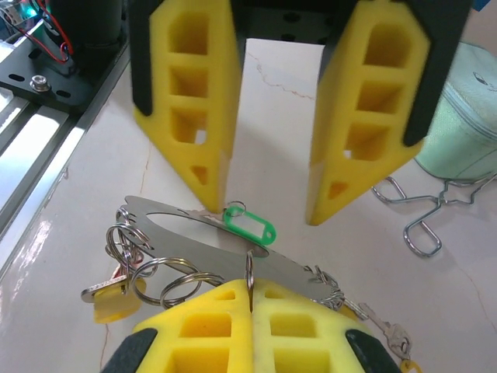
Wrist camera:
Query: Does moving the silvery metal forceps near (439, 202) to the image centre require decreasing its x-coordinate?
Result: Yes
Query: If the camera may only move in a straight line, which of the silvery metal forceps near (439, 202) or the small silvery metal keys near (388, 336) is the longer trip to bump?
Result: The silvery metal forceps
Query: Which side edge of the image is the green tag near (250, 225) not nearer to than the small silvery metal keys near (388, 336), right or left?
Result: Right
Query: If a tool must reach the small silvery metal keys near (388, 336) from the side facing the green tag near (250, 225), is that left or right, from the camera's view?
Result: Left
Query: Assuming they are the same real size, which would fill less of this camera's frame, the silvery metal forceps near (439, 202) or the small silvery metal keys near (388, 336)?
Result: The silvery metal forceps
